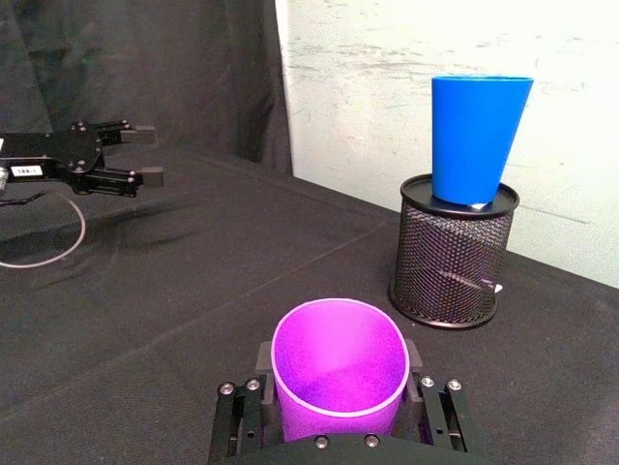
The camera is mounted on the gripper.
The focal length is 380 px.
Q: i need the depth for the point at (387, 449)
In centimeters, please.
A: Looks like 10.5 cm.
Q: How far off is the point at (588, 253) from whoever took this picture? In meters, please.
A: It's about 0.589 m away.
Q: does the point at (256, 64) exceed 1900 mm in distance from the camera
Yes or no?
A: No
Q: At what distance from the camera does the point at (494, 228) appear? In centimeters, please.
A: Close to 25.8 cm.
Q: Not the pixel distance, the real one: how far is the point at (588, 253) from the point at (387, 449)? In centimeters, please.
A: Roughly 63.8 cm in a straight line.
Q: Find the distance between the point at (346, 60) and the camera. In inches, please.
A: I'd say 33.2 in.
